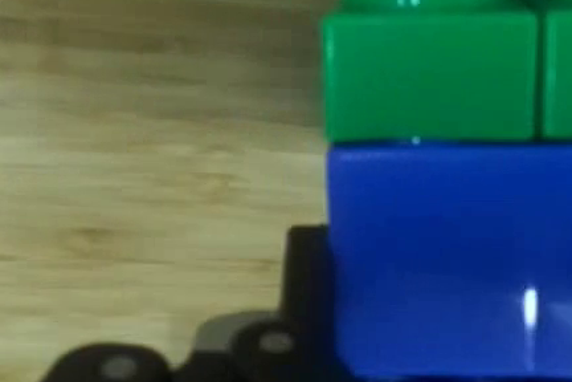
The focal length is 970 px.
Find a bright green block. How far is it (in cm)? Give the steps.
Location: (428, 72)
Opposite edges: (325, 73), (537, 72)
Apparent span = sqrt((537 - 325)^2 + (73 - 72)^2) = 212 px
Actual span: about 3.2 cm
Depth = focal length * actual span / apparent span = 970 * 3.2 / 212 = 14.6 cm
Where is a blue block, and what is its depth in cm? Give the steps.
Location: (540, 257)
Opposite edges: (539, 143), (542, 376)
Apparent span = sqrt((542 - 539)^2 + (376 - 143)^2) = 233 px
Actual span: about 3.8 cm
Depth = focal length * actual span / apparent span = 970 * 3.8 / 233 = 15.8 cm
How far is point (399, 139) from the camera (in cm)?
15.0
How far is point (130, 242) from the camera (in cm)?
23.6
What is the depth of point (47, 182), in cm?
22.3
